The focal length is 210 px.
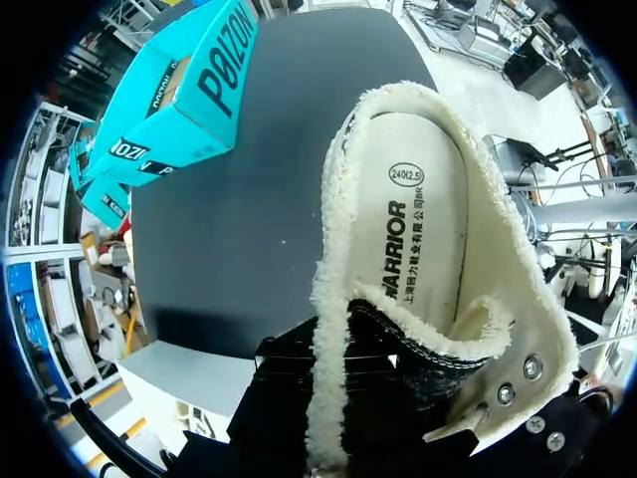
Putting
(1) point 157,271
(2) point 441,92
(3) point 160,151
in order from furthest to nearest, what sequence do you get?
(1) point 157,271, (2) point 441,92, (3) point 160,151

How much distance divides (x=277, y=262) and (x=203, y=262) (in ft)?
0.442

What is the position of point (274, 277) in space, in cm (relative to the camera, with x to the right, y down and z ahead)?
(-7.3, 4.6, 29.7)

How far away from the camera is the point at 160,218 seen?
12.52 inches

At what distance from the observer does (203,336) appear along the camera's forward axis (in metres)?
0.314

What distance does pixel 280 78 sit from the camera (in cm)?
28.9

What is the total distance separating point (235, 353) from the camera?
307 mm

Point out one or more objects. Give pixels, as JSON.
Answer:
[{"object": "white printed insole", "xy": [418, 219]}, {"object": "shoe tongue", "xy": [426, 360]}]

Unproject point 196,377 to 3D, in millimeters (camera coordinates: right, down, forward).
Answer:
(-195, 201, 228)

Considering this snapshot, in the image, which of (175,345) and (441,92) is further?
(175,345)

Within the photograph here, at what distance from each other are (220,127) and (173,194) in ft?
0.545

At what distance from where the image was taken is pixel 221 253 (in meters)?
0.305

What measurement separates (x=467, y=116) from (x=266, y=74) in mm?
387

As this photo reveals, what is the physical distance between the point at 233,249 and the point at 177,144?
0.187 metres

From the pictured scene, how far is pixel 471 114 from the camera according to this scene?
0.266 metres

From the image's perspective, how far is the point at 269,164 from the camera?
0.963ft

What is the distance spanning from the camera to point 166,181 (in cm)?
31.5
